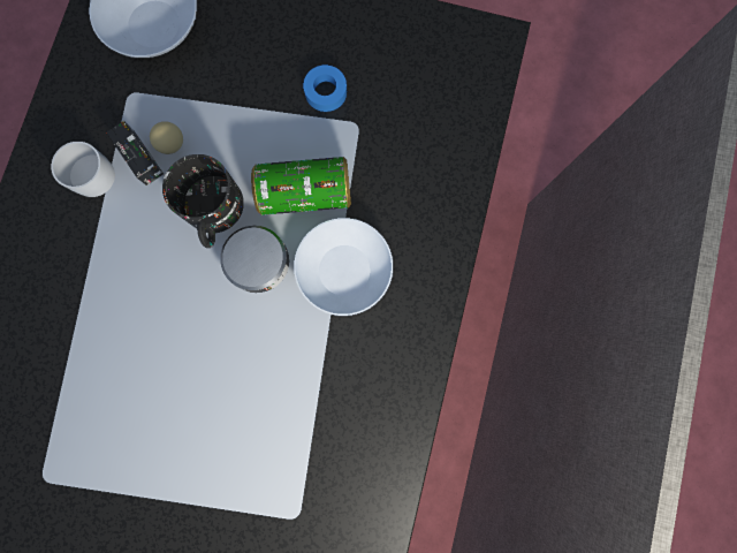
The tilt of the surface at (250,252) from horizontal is 0 deg.
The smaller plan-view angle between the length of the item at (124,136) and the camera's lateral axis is 54 deg.
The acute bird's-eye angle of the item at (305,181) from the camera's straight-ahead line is 84 deg.
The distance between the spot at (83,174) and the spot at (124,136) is 3.2 inches.
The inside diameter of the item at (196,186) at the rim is 3.0 inches.
